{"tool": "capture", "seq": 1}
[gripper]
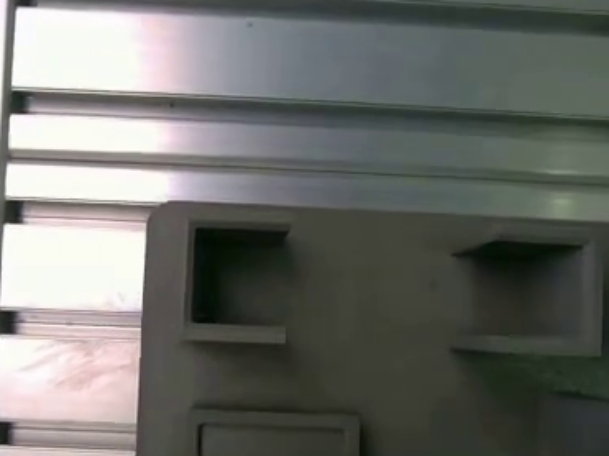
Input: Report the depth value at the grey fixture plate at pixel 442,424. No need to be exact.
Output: It's roughly 23 cm from the lens.
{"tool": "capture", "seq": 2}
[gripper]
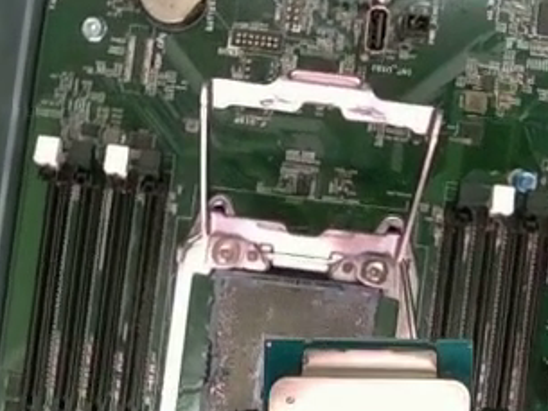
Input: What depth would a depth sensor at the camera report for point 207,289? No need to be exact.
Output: I'd estimate 23 cm.
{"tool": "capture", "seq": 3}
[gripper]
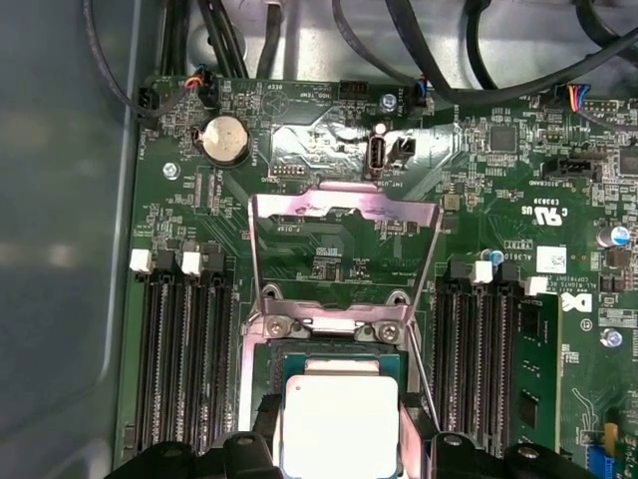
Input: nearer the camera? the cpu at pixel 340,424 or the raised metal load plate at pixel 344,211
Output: Pretty sure it's the cpu.
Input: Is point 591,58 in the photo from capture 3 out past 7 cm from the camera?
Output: yep
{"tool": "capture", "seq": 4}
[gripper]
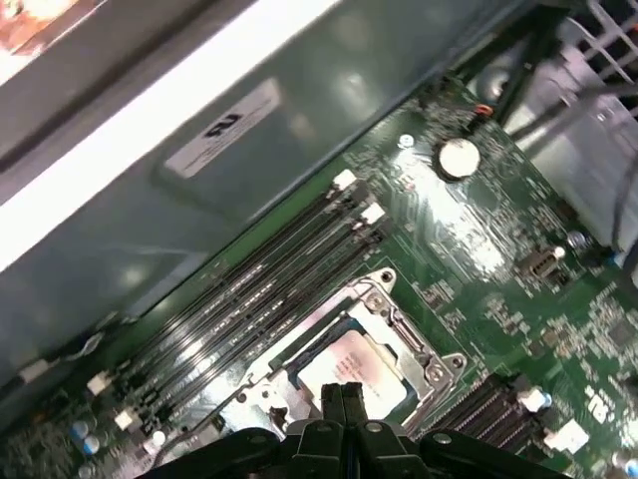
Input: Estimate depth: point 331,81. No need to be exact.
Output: It's 11 cm away.
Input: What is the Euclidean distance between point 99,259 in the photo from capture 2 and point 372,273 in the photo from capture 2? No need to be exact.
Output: They're about 9 cm apart.
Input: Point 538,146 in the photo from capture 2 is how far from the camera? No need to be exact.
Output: The camera is 22 cm from point 538,146 in the photo from capture 2.
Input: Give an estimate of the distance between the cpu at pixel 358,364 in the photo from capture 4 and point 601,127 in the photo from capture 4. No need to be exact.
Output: The distance is about 19 cm.
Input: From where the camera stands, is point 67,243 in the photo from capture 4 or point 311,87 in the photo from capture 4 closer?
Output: Point 67,243 in the photo from capture 4 is closer.
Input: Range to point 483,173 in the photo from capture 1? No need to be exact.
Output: Roughly 25 cm.
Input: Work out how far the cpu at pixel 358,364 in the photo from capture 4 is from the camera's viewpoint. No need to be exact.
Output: 19 cm, roughly.
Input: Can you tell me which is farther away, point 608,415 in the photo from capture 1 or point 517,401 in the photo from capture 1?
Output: The more distant is point 517,401 in the photo from capture 1.
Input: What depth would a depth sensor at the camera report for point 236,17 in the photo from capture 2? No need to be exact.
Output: It's about 23 cm away.
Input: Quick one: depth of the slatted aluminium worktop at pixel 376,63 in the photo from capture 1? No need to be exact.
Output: Maybe 25 cm.
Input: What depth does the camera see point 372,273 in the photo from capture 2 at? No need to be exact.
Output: Point 372,273 in the photo from capture 2 sits about 22 cm away.
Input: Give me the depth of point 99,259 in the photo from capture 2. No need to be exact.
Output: About 23 cm.
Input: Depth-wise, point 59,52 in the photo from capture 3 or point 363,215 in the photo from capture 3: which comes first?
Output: Should be point 59,52 in the photo from capture 3.
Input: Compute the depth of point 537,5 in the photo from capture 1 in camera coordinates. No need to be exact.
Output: Its depth is about 26 cm.
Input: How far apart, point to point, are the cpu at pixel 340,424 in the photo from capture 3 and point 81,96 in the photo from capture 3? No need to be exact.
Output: About 15 cm apart.
